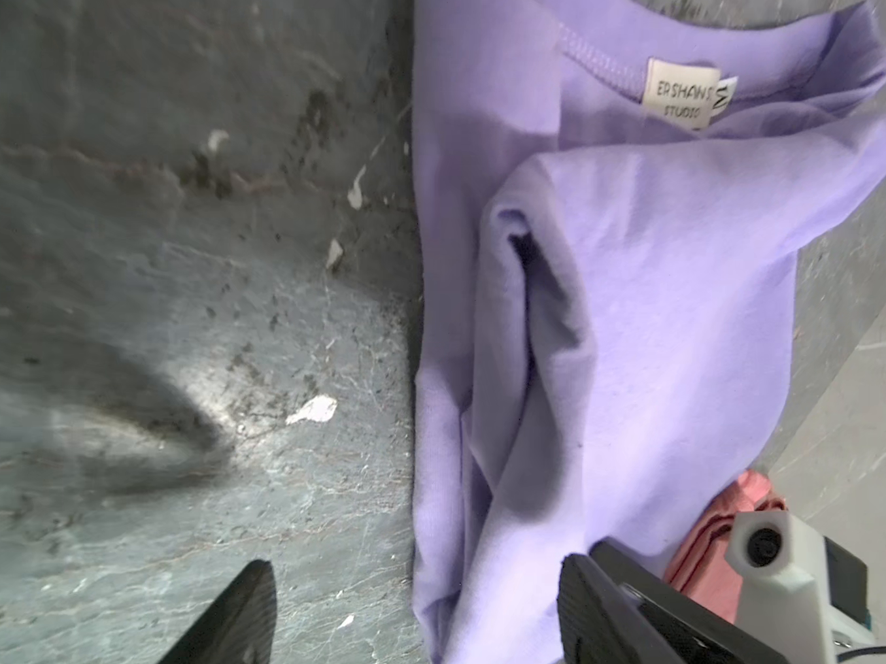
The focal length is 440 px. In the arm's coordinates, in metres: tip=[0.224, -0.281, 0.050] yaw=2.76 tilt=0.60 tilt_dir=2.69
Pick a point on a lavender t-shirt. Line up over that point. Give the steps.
Lavender t-shirt: pixel (613, 232)
Going straight down, the gripper lands at: (331, 474)
Gap right in the image ≈ 0.071 m
Gap up in the image ≈ 0.060 m
Image right, in the arm's axes = (cos(yaw), sin(yaw)) = (cos(2.76), sin(2.76)) = (-0.928, 0.372)
Image up, in the arm's axes = (-sin(yaw), cos(yaw)) = (-0.372, -0.928)
Move = gap right · image right + gap up · image up = 0.071 · (-0.928, 0.372) + 0.060 · (-0.372, -0.928) = (-0.088, -0.029) m
Goal = tip + move = (0.224, -0.281) + (-0.088, -0.029) = (0.136, -0.310) m
Length of the move = √((-0.088)² + (-0.029)²) = 0.093 m
Already lined up (within 0.02 m)? 0.093 ≥ 0.02, so no
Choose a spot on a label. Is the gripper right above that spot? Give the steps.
Label: pixel (678, 95)
Going straight down, the gripper lands at: (331, 474)
Gap right in the image ≈ 0.116 m
Gap up in the image ≈ 0.087 m
Image right, in the arm's axes = (cos(yaw), sin(yaw)) = (cos(2.76), sin(2.76)) = (-0.928, 0.372)
Image up, in the arm's axes = (-sin(yaw), cos(yaw)) = (-0.372, -0.928)
Move = gap right · image right + gap up · image up = 0.116 · (-0.928, 0.372) + 0.087 · (-0.372, -0.928) = (-0.140, -0.038) m
Goal = tip + move = (0.224, -0.281) + (-0.140, -0.038) = (0.084, -0.319) m
Length of the move = √((-0.140)² + (-0.038)²) = 0.145 m
Lined up (within 0.02 m)? 0.145 ≥ 0.02, so no
